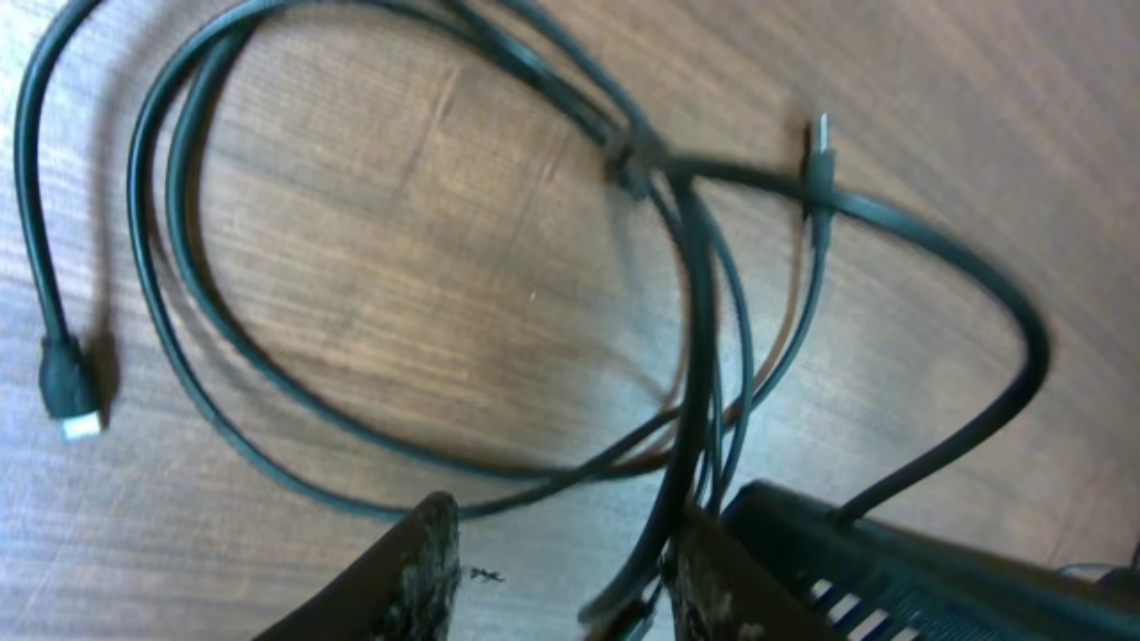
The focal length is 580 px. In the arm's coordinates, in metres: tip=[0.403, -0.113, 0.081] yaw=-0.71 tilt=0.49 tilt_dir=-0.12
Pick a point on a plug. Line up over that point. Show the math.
Plug: pixel (68, 390)
Where the gripper would land: (445, 378)
Error right in the image ≈ -0.091 m
Error up in the image ≈ 0.009 m (measured parallel to the ground, though from here the point appears below the landing spot)
Image right, in the arm's axes = (cos(yaw), sin(yaw)) = (cos(-0.71), sin(-0.71)) = (0.758, -0.652)
Image up, in the arm's axes = (-sin(yaw), cos(yaw)) = (0.652, 0.758)
Move = error right · image right + error up · image up = -0.091 · (0.758, -0.652) + 0.009 · (0.652, 0.758) = (-0.063, 0.066) m
Goal = tip + move = (0.403, -0.113) + (-0.063, 0.066) = (0.340, -0.047) m
Length of the move = √((-0.063)² + 0.066²) = 0.091 m
Already lined up (within 0.02 m)? 0.091 ≥ 0.02, so no
